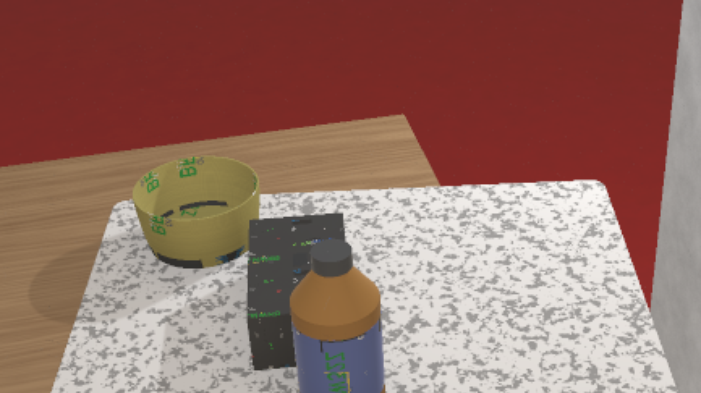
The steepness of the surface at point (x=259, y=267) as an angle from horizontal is 0 degrees.
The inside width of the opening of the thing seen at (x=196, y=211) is 111mm.
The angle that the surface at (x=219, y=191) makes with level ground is 81 degrees.
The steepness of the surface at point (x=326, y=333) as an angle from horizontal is 89 degrees.
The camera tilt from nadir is 58 degrees.
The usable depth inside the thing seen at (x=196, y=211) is 51mm.
